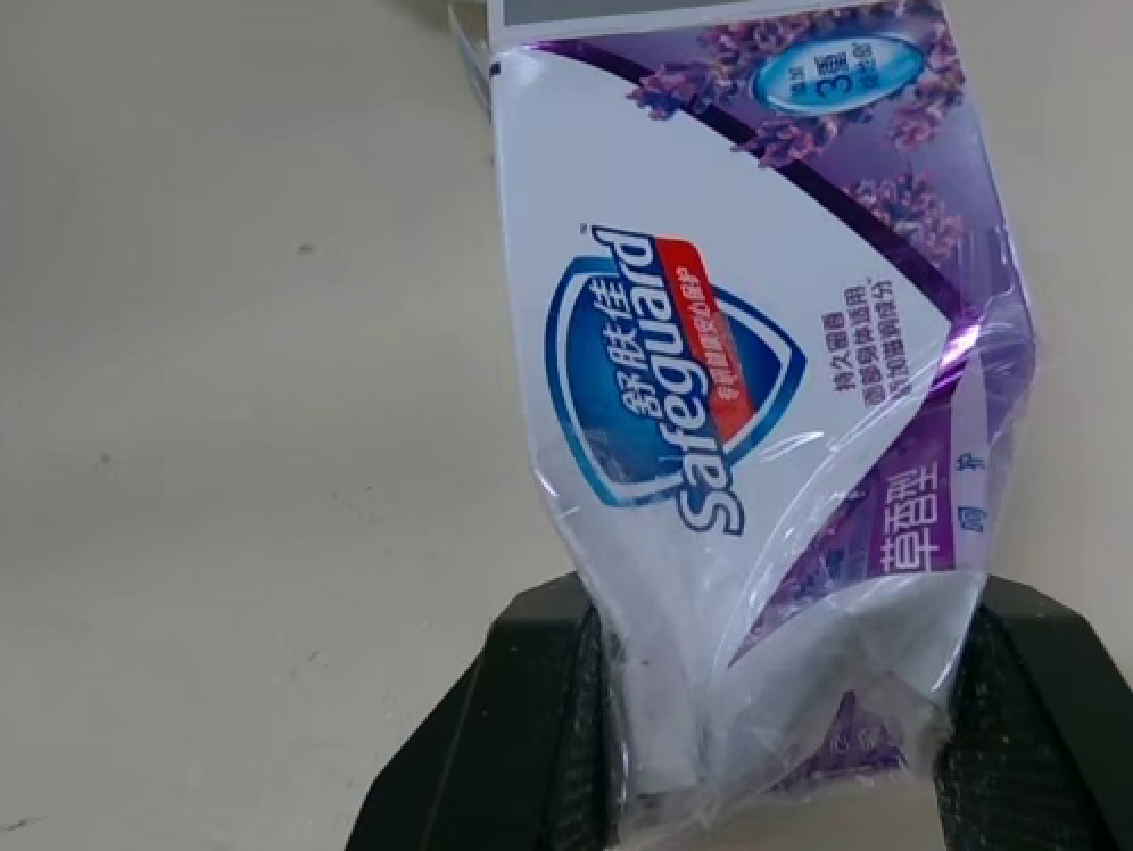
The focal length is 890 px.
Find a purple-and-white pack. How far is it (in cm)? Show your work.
Position in the image: (772, 321)
Edges: (525, 410), (1034, 351)
Size in pixels = √((1034 − 525)² + (410 − 351)²) = 512 px
Real size ≈ 5.4 cm
Distance = focal length × real size ÷ size in pixels = 890 × 5.4 ÷ 512 = 9.4 cm
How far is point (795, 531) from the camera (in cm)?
8.6
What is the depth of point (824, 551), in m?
0.085
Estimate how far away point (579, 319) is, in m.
0.097
